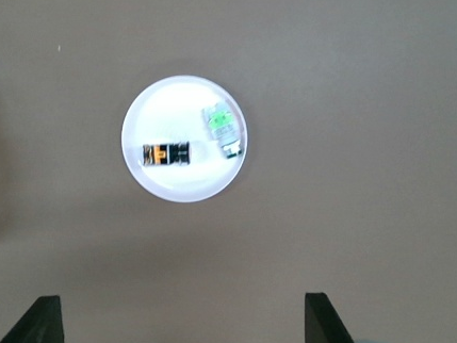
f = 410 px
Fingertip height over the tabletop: 45.9cm
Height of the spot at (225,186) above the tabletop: 1.6cm
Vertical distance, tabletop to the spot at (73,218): 0.0cm
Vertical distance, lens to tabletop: 61.7cm
